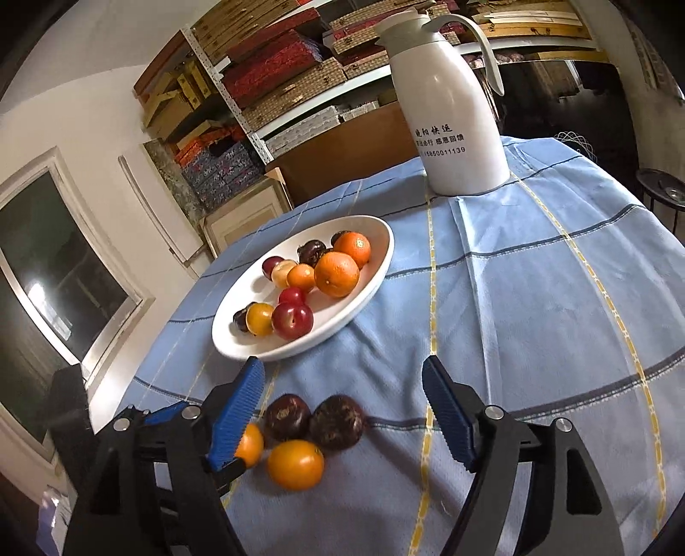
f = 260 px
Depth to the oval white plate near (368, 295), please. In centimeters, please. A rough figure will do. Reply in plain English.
23cm from the camera.
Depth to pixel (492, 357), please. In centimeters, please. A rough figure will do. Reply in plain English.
16cm from the camera.
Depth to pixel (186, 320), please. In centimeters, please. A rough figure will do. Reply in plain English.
49cm from the camera.
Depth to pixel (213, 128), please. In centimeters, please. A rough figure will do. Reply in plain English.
131cm from the camera.
